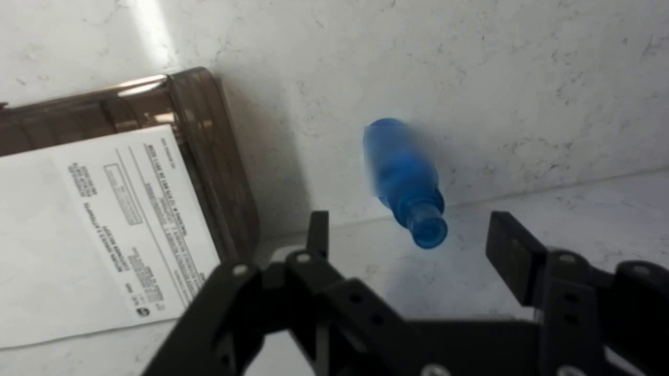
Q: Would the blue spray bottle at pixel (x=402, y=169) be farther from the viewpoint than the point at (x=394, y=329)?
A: Yes.
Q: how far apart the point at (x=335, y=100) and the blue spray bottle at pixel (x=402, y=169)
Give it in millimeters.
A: 98
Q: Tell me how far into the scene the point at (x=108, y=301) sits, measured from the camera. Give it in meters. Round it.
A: 0.22
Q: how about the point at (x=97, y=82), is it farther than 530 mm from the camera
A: No.
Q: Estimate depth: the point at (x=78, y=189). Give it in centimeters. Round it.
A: 19
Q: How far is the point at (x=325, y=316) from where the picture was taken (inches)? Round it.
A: 4
